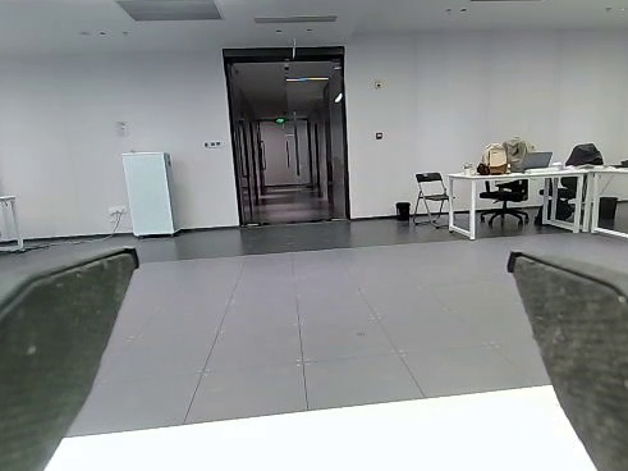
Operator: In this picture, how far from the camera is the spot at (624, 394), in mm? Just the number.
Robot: 60
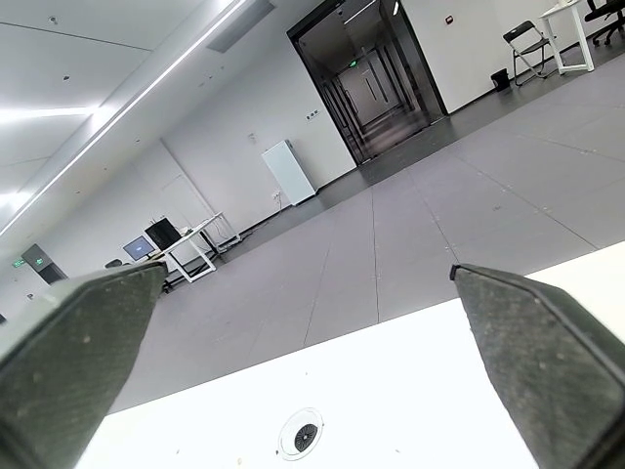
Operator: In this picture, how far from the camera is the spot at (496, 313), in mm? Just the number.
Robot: 73
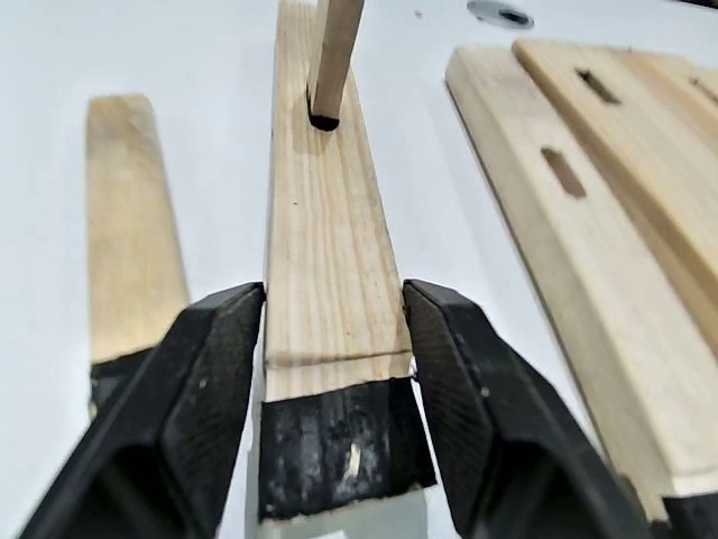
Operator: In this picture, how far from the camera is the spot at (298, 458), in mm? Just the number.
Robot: 79
